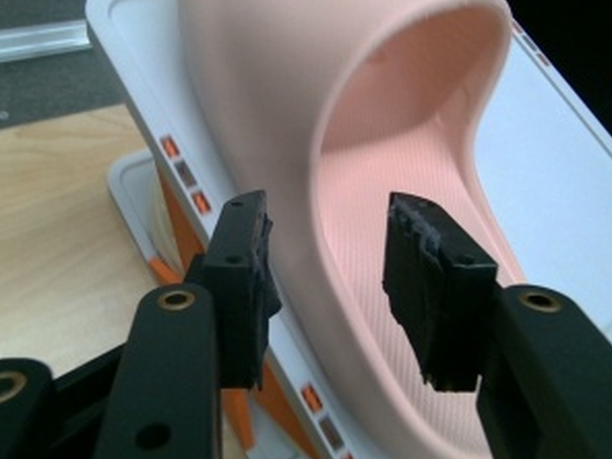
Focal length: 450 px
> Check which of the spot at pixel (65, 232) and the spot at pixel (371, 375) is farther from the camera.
spot at pixel (65, 232)
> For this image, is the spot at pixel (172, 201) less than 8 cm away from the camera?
no
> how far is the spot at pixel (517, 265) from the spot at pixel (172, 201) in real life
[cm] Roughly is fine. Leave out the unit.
16
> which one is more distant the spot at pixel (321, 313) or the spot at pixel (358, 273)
spot at pixel (358, 273)
